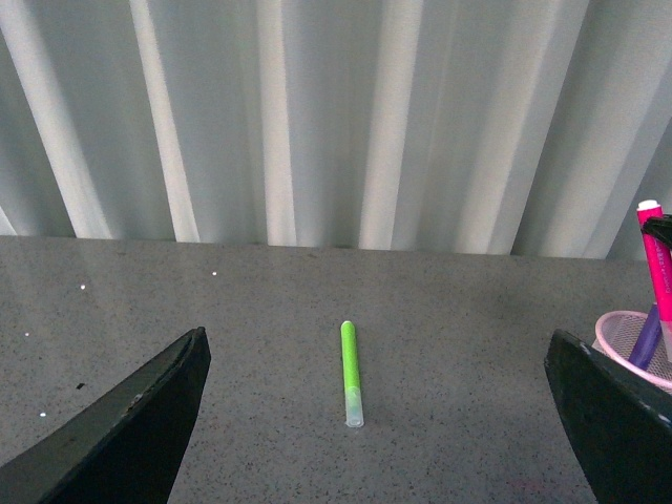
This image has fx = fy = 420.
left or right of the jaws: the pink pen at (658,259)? right
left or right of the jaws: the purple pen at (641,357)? right
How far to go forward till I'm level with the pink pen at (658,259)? 8.3 inches
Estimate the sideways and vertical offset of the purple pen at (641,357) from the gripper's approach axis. right 11.2 inches / down 8.4 inches
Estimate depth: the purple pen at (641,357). 15.7 inches
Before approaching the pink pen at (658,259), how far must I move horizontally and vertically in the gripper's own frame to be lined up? right 9.9 inches / down 3.9 inches
